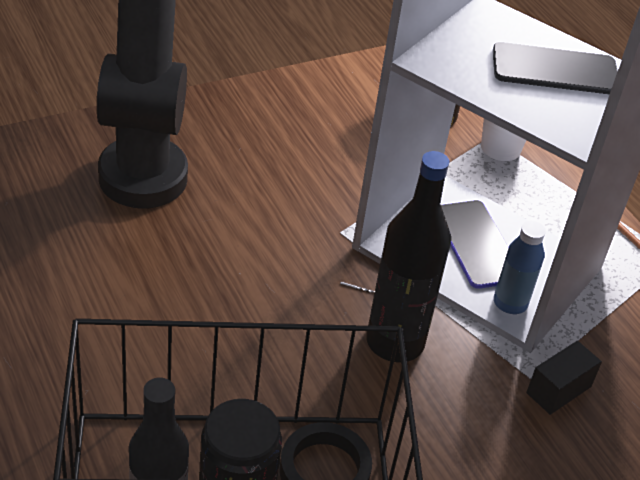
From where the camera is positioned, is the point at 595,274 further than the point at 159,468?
Yes

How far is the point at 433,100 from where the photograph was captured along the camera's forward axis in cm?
155.2

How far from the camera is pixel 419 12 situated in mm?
1374

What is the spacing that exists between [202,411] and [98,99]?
1.399 ft

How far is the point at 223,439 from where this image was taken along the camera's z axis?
3.937ft

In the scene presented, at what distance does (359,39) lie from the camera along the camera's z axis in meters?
3.418

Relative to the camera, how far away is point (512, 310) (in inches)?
60.04

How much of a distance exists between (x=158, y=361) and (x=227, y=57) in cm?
197.3

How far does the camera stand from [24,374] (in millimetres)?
1399

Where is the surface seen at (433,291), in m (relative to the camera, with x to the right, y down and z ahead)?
(0.134, 0.061, 1.393)

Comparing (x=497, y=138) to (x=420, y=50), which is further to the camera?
(x=497, y=138)

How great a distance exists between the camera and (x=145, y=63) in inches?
58.84

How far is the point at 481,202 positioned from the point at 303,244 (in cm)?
26.6

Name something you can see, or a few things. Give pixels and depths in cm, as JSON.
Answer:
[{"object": "box", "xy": [563, 377], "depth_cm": 141.2}, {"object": "bottle", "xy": [521, 269], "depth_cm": 147.3}]

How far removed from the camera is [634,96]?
1.266 m

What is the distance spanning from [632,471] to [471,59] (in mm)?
522

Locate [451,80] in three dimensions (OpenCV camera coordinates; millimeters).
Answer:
(152, -185, 1365)

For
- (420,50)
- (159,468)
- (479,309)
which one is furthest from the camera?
(479,309)
